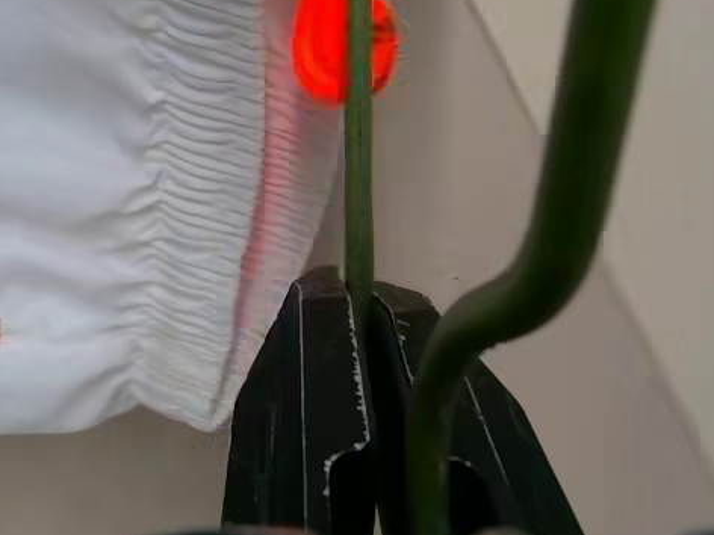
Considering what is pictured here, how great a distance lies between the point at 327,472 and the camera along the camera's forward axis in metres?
0.058

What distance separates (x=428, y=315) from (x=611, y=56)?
0.119 feet

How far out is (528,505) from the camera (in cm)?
6.1

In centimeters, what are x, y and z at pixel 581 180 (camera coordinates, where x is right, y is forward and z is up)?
(2.1, 5.8, 0.8)

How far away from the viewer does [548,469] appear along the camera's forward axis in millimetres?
65

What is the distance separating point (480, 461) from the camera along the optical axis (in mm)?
63

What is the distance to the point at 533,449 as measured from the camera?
0.217 ft

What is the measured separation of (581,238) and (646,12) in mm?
21

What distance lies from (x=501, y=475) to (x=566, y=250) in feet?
0.077

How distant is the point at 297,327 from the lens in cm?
7.3

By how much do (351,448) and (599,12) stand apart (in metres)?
0.045

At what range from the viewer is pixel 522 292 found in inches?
2.51

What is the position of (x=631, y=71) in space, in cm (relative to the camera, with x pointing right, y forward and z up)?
(2.4, 5.4, 1.7)

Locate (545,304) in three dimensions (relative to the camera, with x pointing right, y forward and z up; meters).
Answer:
(0.019, 0.063, -0.004)

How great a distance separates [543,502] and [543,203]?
1.17 inches

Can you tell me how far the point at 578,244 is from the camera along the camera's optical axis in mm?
61

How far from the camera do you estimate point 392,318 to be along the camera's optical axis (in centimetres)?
7.5
